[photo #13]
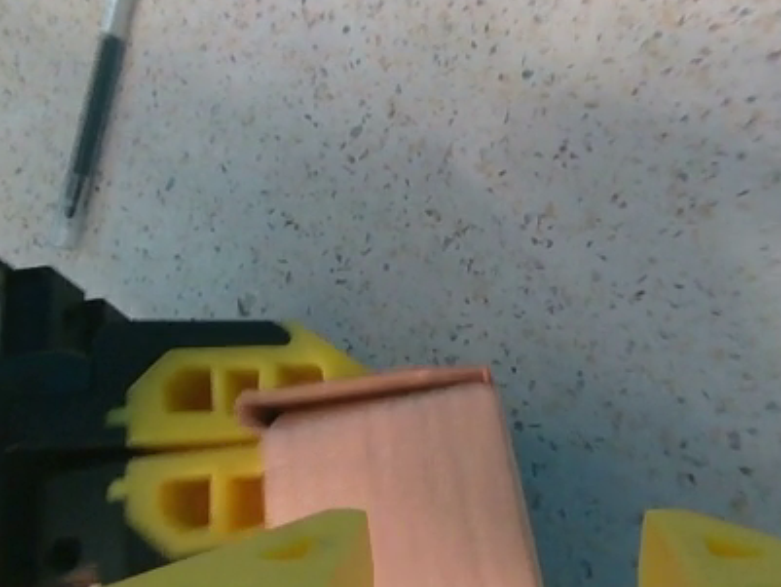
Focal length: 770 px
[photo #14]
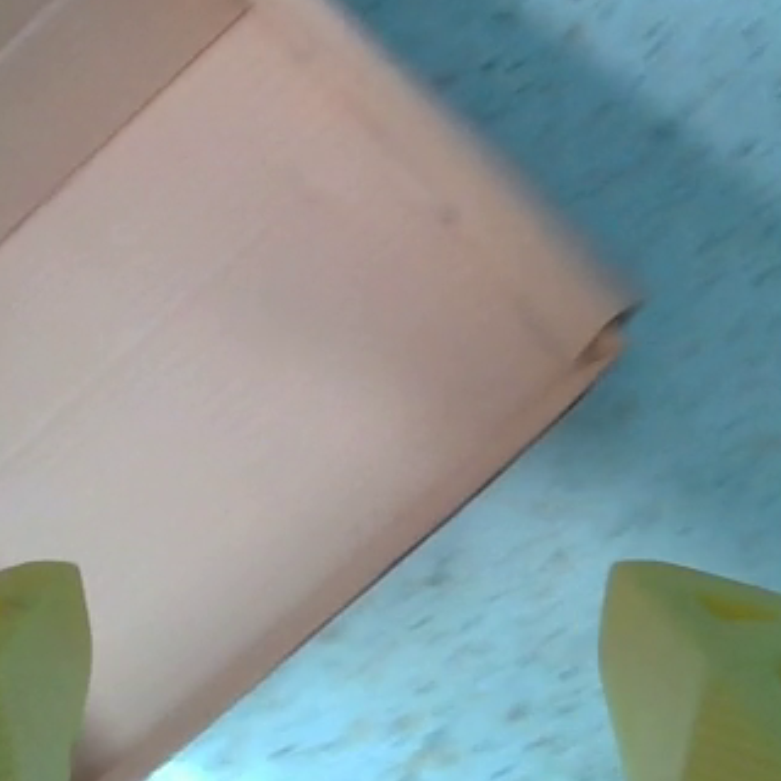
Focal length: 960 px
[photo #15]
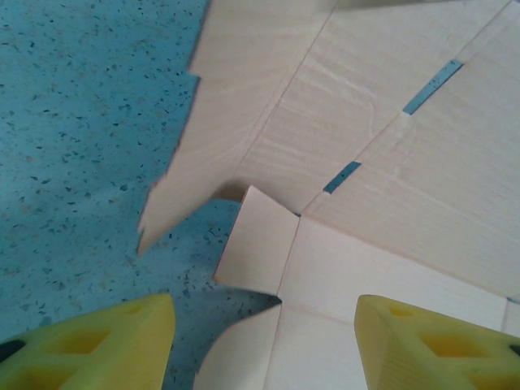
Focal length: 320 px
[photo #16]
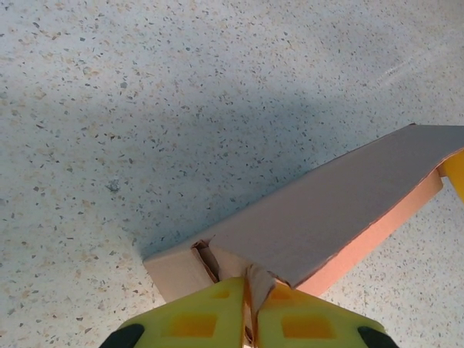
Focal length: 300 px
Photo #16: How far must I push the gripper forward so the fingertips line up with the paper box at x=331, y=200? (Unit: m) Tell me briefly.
Estimated 0.034 metres.
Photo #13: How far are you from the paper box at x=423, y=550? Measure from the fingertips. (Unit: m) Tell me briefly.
Roughly 0.028 metres.
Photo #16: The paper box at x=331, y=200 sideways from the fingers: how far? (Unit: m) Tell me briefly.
0.031 metres right or so.
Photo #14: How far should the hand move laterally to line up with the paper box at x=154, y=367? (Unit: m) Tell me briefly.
Looks like 0.037 metres left.
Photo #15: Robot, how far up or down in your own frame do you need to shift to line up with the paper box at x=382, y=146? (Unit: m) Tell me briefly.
Should be 0.036 metres up.
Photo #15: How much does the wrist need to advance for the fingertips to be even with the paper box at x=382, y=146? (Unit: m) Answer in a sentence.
I'd say 0.045 metres.
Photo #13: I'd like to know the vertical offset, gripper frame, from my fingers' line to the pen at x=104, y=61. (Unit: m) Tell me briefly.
Just 0.009 metres up.
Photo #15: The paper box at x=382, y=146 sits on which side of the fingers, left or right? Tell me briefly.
From what I can see, right.
